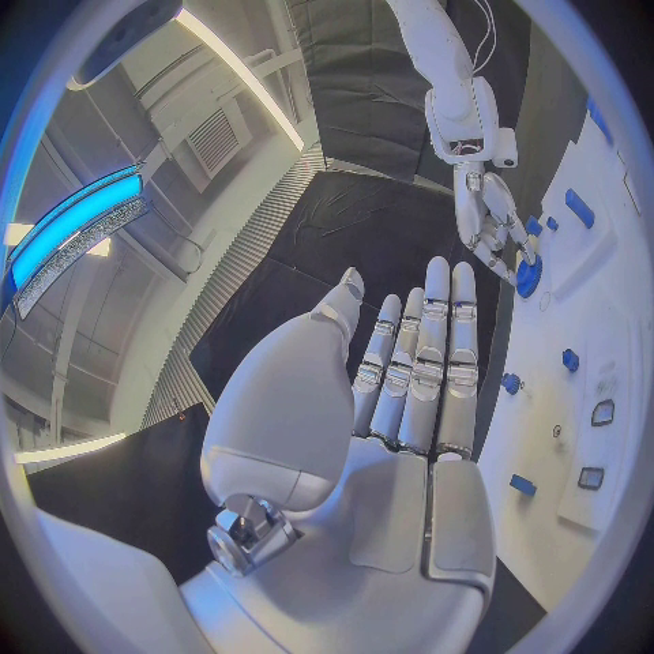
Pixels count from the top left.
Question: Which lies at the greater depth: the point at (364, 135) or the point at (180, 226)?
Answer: the point at (180, 226)

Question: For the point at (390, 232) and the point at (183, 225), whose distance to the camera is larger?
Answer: the point at (183, 225)

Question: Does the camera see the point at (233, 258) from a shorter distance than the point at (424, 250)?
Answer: no

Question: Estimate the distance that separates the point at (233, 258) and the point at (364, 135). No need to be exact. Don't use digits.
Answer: one hundred seventeen centimetres

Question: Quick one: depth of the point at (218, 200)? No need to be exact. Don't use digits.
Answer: one hundred fifty-eight centimetres

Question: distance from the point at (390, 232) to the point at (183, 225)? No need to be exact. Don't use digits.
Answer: two hundred five centimetres

